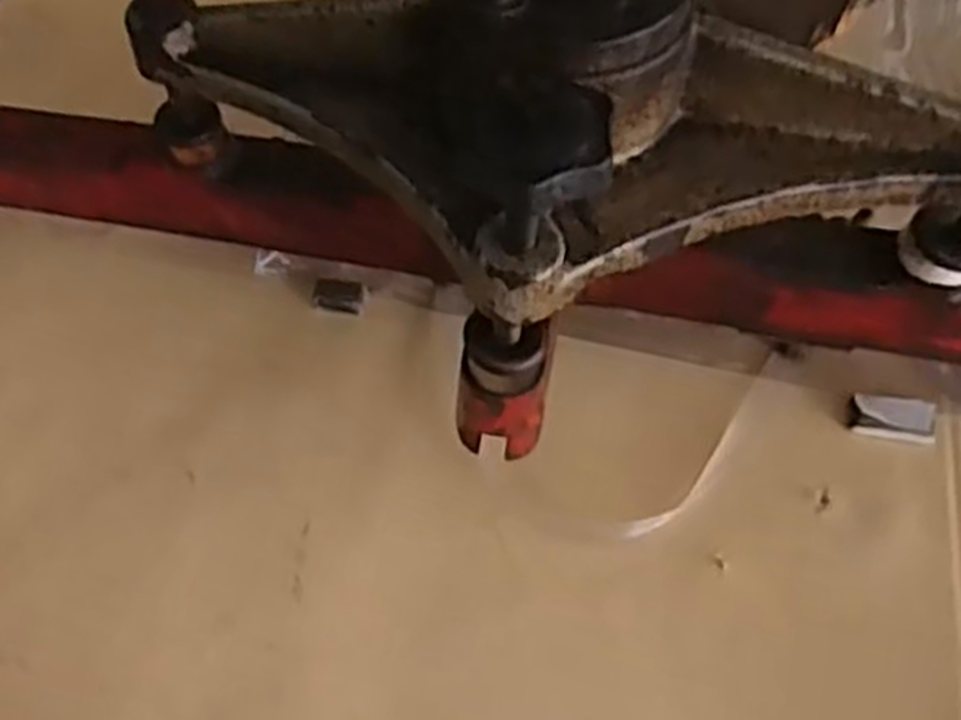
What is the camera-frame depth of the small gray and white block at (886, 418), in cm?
34.7
